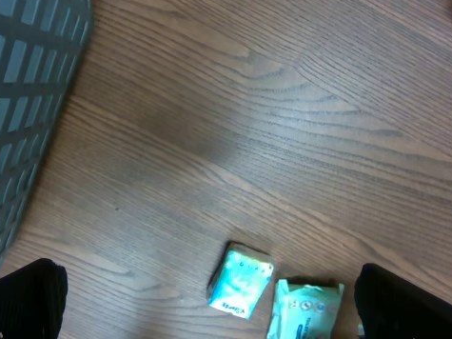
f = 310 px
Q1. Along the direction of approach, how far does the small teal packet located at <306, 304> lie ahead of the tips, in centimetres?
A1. Around 17.9 cm.

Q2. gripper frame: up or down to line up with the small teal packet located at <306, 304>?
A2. Down.

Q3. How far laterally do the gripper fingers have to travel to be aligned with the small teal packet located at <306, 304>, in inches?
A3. Right by 4.5 in.

